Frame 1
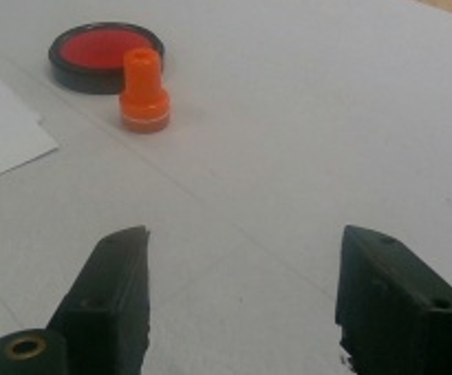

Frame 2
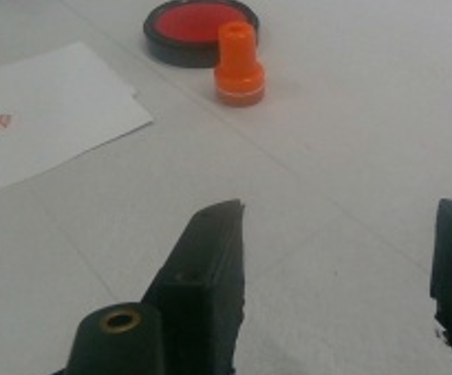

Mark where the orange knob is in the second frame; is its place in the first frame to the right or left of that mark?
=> left
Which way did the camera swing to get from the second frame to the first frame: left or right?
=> right
